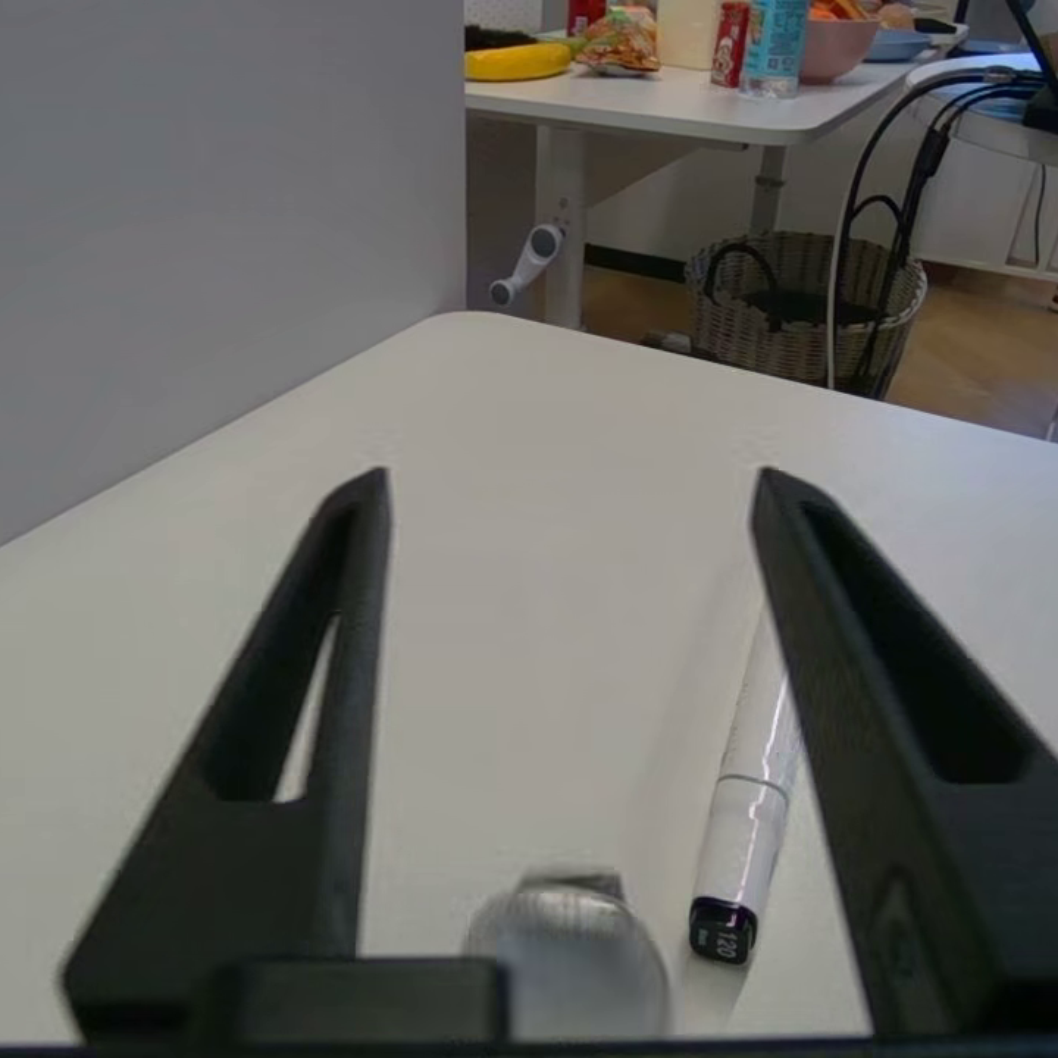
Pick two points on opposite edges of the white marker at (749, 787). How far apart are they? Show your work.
Actual span: about 1.6 cm
Edges: (718, 781), (789, 795)
Span in the image = sqrt((789 - 718)^2 + (795 - 781)^2) = 72 px
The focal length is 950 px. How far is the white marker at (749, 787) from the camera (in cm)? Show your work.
Distance from the camera = focal length * actual span / span in the image = 950 * 1.6 / 72 = 21.1 cm
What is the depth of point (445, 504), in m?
0.348
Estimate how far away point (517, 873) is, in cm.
21.4
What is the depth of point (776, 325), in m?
1.523
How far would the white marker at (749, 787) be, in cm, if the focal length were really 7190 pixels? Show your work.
Distance from the camera = focal length * actual span / span in the image = 7190 * 1.6 / 72 = 159.8 cm
